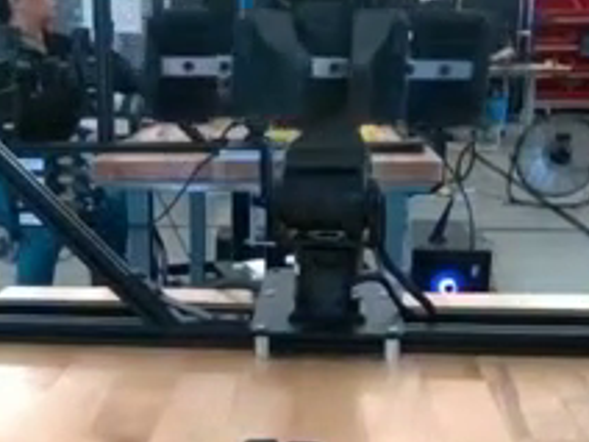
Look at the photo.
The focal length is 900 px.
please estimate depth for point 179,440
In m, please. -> 0.580 metres
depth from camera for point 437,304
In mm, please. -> 844 millimetres
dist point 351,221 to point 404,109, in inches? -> 9.1 inches
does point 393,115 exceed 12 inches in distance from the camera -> yes
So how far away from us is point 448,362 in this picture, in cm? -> 73.5 centimetres
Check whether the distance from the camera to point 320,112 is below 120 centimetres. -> yes
